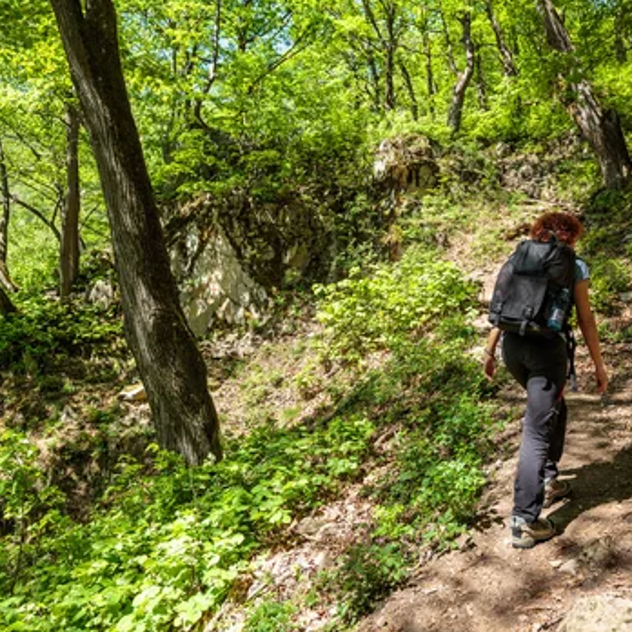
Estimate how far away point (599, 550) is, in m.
3.145
